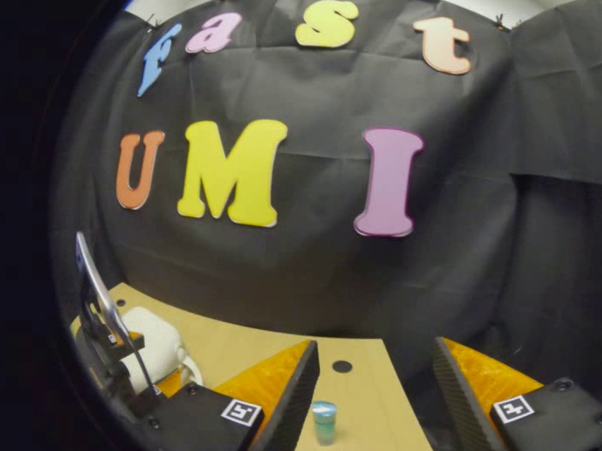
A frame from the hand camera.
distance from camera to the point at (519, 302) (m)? 0.693 m from the camera.
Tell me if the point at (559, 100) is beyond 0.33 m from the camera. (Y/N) Y.
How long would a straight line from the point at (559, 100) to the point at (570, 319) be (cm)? They're about 77.0 cm apart.
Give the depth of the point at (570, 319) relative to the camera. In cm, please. It's roughly 48.7 cm from the lens.
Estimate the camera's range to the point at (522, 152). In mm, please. 668 mm from the camera.
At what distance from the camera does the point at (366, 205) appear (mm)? Approximately 714 mm.
